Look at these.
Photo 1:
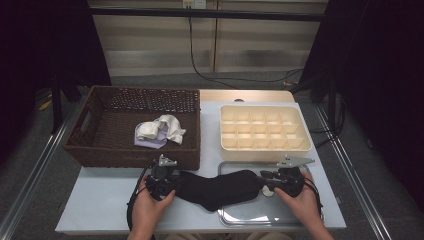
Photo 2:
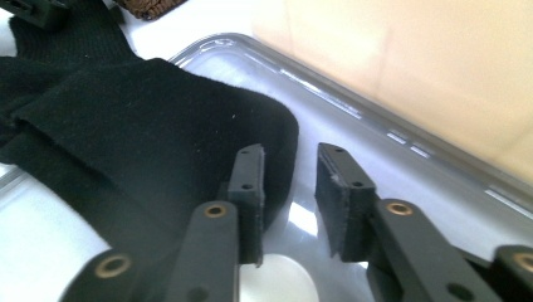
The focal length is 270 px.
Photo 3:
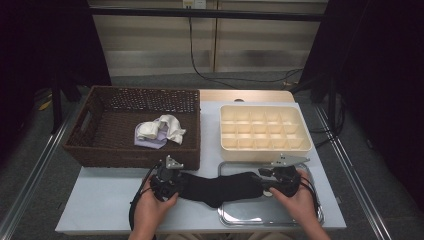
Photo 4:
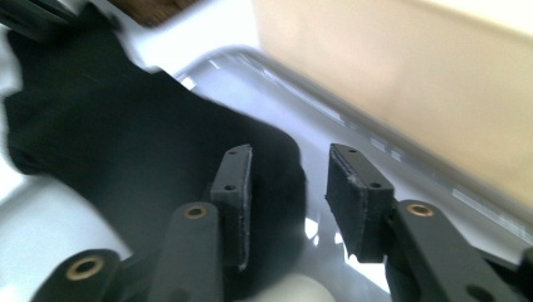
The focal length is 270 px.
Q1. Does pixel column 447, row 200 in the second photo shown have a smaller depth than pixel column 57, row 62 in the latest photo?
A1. Yes.

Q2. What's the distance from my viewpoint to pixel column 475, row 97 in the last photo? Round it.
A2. About 4 in.

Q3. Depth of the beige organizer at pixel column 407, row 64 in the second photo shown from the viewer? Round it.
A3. About 4 in.

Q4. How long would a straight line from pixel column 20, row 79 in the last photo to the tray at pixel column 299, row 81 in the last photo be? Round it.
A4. About 8 in.

